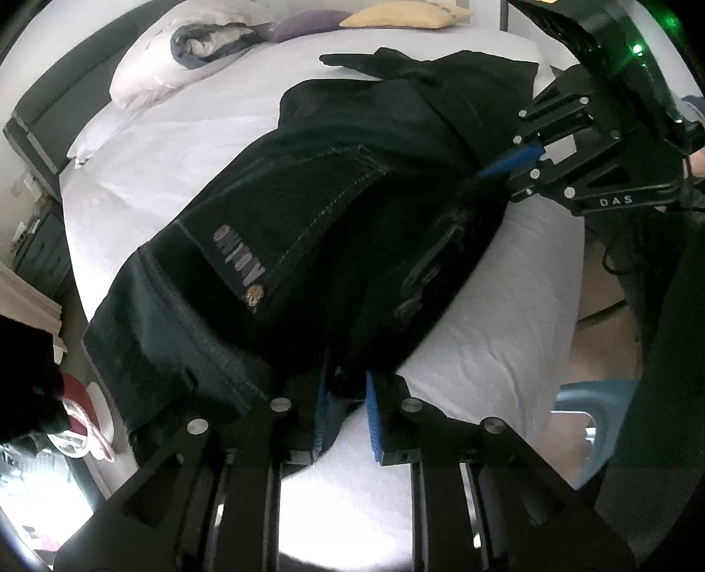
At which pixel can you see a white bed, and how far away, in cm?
(176, 163), 40.1 cm

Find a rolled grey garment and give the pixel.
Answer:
(194, 43)

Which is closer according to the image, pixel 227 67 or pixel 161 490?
pixel 161 490

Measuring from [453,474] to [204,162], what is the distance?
1.539ft

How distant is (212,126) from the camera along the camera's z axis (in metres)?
0.439

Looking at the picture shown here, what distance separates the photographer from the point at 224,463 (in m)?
0.064

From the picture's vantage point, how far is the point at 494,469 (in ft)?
0.175

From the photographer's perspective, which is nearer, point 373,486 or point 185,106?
point 373,486

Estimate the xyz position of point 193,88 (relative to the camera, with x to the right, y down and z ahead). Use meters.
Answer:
(-0.562, -0.735, 0.691)

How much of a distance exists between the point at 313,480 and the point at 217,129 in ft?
1.841

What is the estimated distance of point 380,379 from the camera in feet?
0.316

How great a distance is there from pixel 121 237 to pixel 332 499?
45.7 centimetres

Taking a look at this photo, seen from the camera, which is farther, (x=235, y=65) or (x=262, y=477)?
(x=235, y=65)

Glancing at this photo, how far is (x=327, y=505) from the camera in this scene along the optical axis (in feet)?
0.493

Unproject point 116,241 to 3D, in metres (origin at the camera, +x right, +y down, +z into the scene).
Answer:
(-0.373, -0.076, 0.328)

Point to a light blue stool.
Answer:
(595,408)

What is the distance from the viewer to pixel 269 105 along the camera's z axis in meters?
0.417

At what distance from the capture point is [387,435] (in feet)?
0.230

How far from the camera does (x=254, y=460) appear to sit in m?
0.057

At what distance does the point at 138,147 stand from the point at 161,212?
449 millimetres
